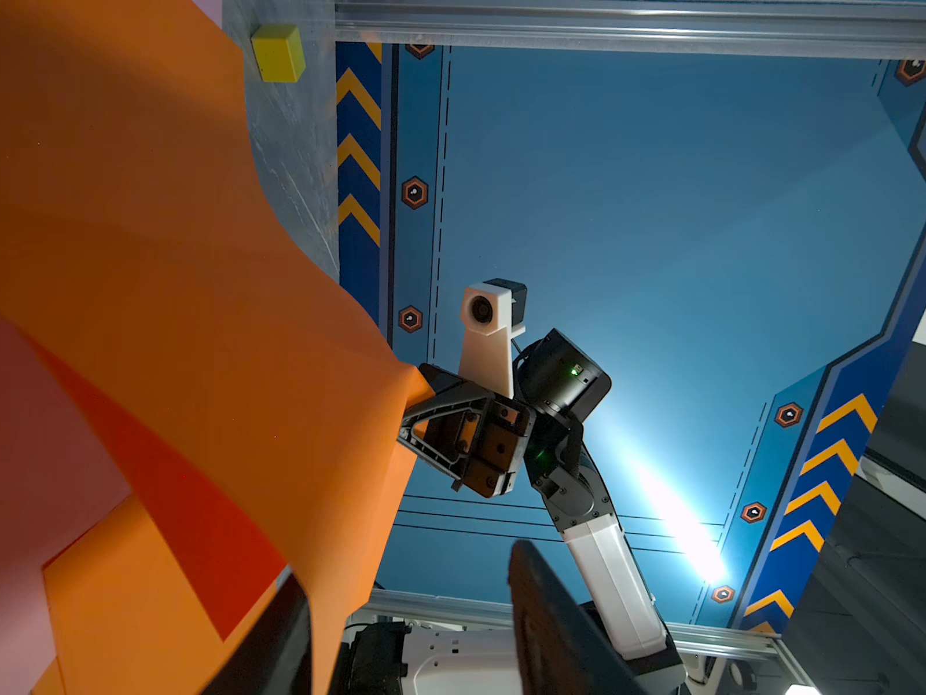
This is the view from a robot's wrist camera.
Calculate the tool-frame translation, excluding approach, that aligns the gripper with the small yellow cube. 11.5 cm left; 14.6 cm up.
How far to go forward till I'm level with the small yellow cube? About 30.6 cm.
